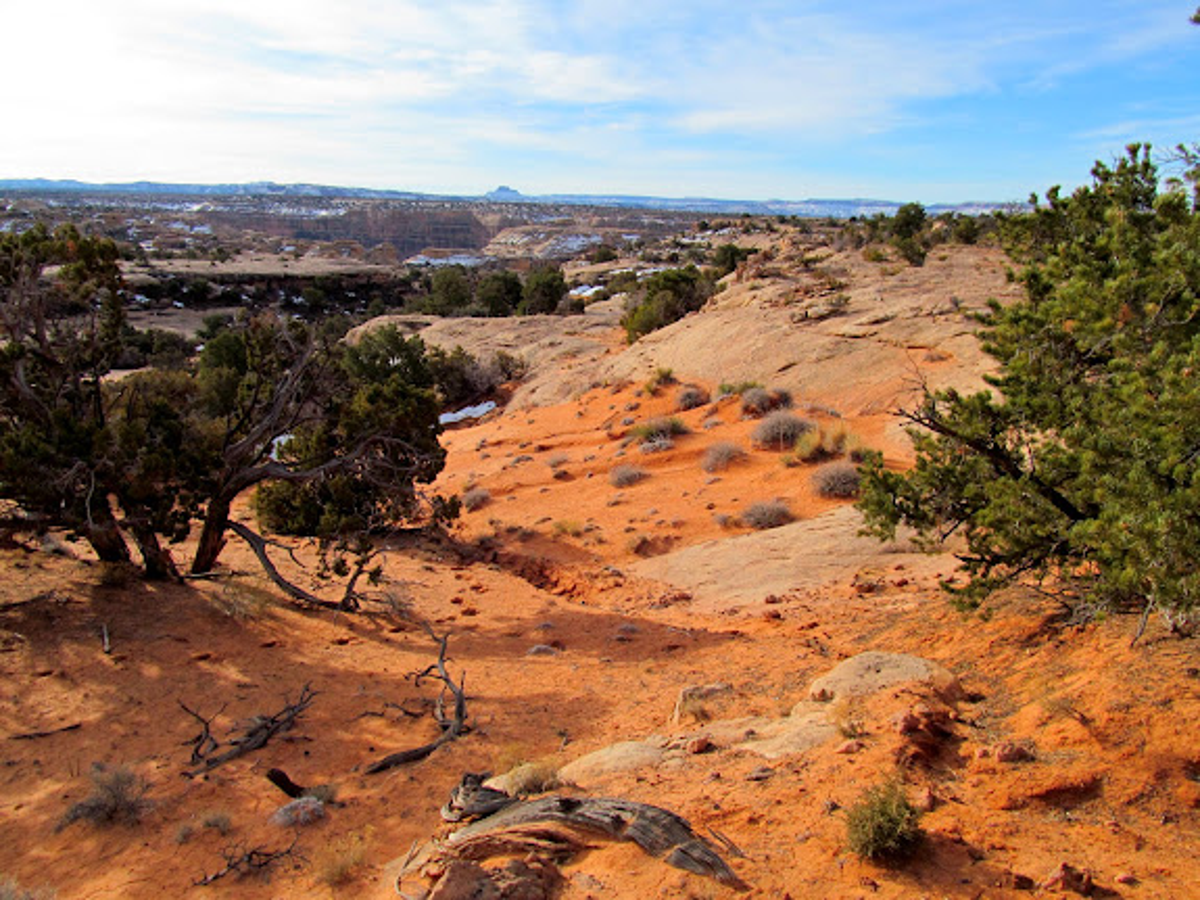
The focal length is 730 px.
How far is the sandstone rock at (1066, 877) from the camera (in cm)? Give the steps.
Edge pixels: (1046, 878), (1095, 888)
Actual size ≈ 23.5 cm
Size in the image = sqrt((1095 - 1046)^2 + (888 - 878)^2) = 50 px
Distance = focal length * actual size / size in the image = 730 * 23.5 / 50 = 343.1 cm
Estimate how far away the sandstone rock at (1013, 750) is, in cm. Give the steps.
Edge pixels: (992, 752), (1033, 752)
Actual size ≈ 25.7 cm
Size in the image = 1033 - 992 = 41 px
Distance = focal length * actual size / size in the image = 730 * 25.7 / 41 = 457.6 cm
